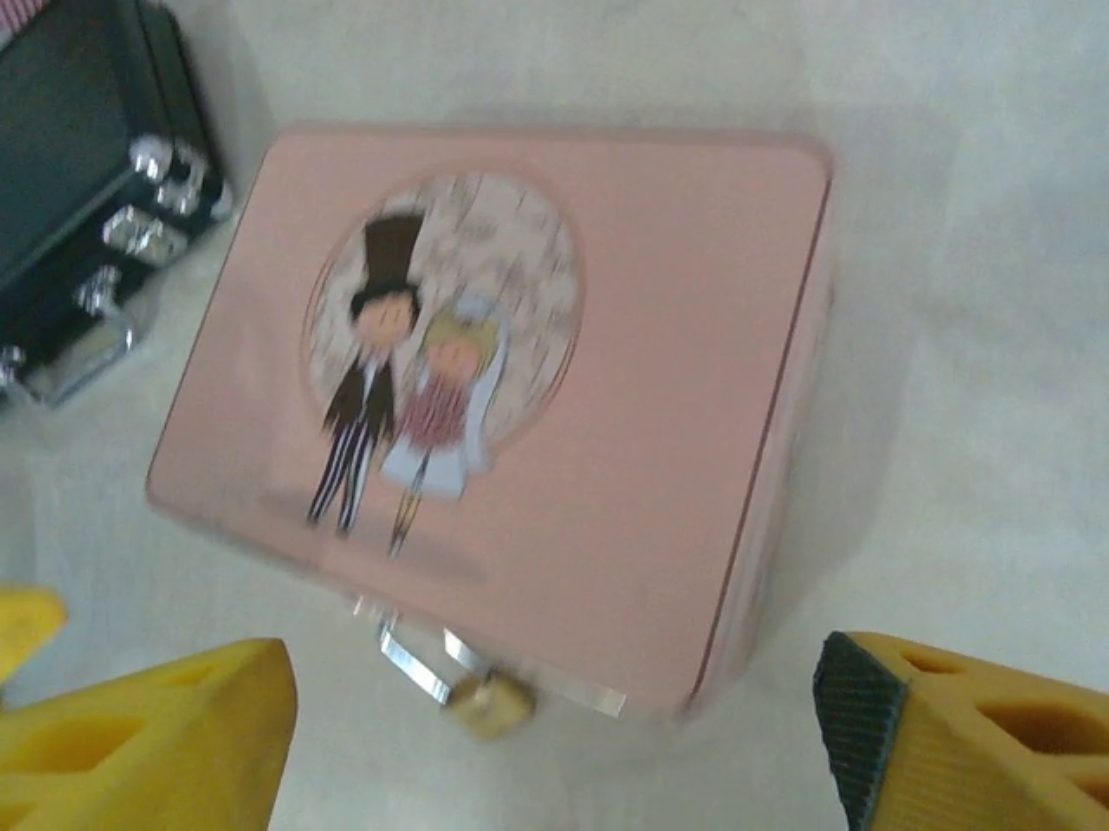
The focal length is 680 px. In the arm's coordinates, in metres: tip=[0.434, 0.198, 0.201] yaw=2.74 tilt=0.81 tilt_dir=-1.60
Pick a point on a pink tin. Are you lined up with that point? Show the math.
Pink tin: pixel (498, 376)
Going straight down, the gripper lands at: (692, 643)
Error right in the picture ≈ -0.059 m
Error up in the picture ≈ 0.086 m
Picture right, in the arm's axes = (cos(yaw), sin(yaw)) = (cos(2.74), sin(2.74)) = (-0.920, 0.391)
Picture up, in the arm's axes = (-sin(yaw), cos(yaw)) = (-0.391, -0.920)
Move = error right · picture right + error up · picture up = -0.059 · (-0.920, 0.391) + 0.086 · (-0.391, -0.920) = (0.021, -0.102) m
New position = tip + move = (0.434, 0.198) + (0.021, -0.102) = (0.455, 0.096) m
Distance to move = √(0.021² + (-0.102)²) = 0.104 m
Lined up (within 0.02 m)? 0.104 ≥ 0.02, so no
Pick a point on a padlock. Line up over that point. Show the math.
Padlock: pixel (491, 702)
Going straight down, the gripper lands at: (692, 643)
Error right in the picture ≈ -0.096 m
Error up in the picture ≈ -0.025 m
Picture right, in the arm's axes = (cos(yaw), sin(yaw)) = (cos(2.74), sin(2.74)) = (-0.920, 0.391)
Picture up, in the arm's axes = (-sin(yaw), cos(yaw)) = (-0.391, -0.920)
Move = error right · picture right + error up · picture up = -0.096 · (-0.920, 0.391) + (-0.025) · (-0.391, -0.920) = (0.098, -0.015) m
New position = tip + move = (0.434, 0.198) + (0.098, -0.015) = (0.532, 0.183) m
Distance to move = √(0.098² + (-0.015)²) = 0.099 m
Lined up to begin with (within 0.02 m)? 0.099 ≥ 0.02, so no
